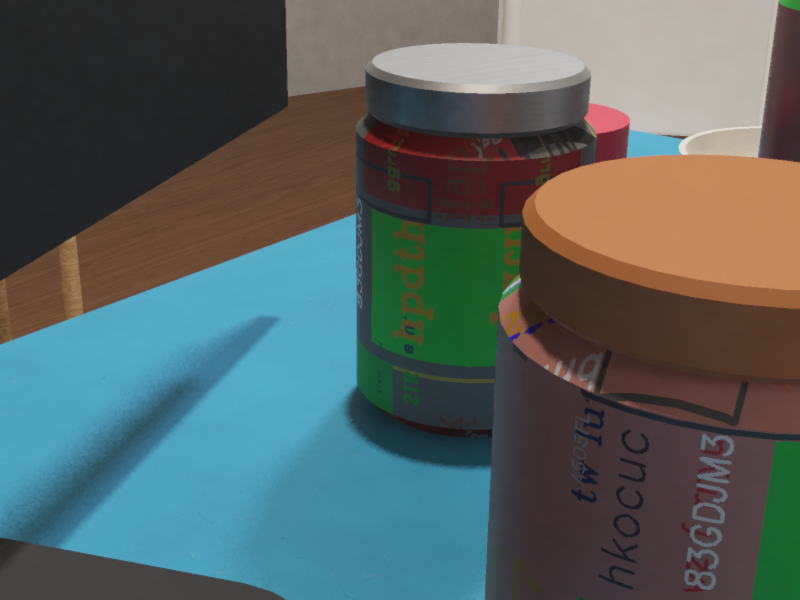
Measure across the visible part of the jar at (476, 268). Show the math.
Real size: about 12.2 cm
Edge pixels: (476, 43), (476, 436)
Apparent size = 436 - 43 = 393 px
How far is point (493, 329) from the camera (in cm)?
34.2
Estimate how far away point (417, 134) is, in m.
0.330
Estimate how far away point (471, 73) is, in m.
0.333
